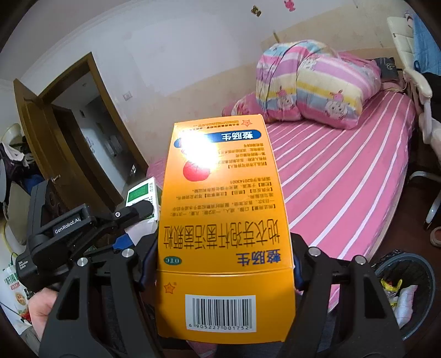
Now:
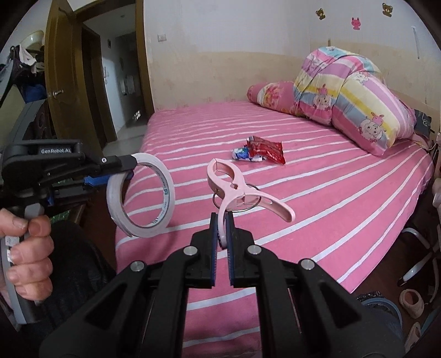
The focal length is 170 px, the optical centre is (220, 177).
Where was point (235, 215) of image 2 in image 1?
hidden
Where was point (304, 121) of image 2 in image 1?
[278, 125]
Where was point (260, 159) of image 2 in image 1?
hidden
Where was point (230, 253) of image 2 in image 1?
on the gripper
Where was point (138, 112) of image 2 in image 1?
[133, 167]
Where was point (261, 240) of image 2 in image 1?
hidden
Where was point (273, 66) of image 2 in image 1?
[236, 80]
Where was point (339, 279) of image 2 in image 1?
[339, 257]
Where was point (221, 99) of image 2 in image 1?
hidden
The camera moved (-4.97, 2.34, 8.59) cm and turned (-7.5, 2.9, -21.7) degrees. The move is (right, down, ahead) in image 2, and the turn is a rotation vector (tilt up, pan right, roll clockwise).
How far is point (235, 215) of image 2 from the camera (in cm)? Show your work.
In image 1: hidden, so can't triangulate
Estimated depth ≈ 28.9 cm
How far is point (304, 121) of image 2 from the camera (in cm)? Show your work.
In image 1: (278, 125)
Lens distortion: too large to triangulate
Estimated depth ≈ 79.2 cm
